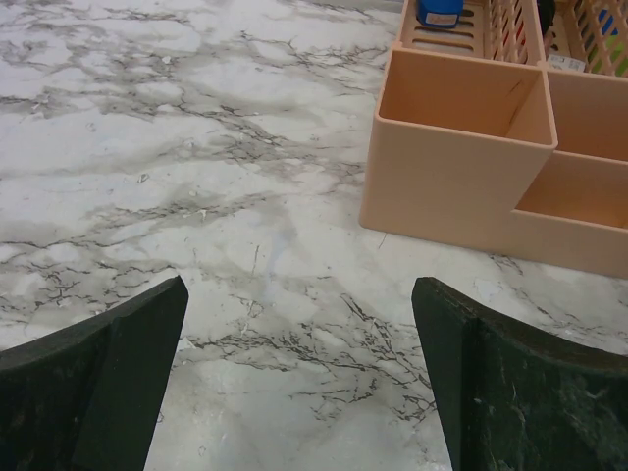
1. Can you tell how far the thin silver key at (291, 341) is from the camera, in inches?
This photo doesn't show any thin silver key.
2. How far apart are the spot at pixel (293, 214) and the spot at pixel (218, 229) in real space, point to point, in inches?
Around 2.0 inches.
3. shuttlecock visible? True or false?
False.
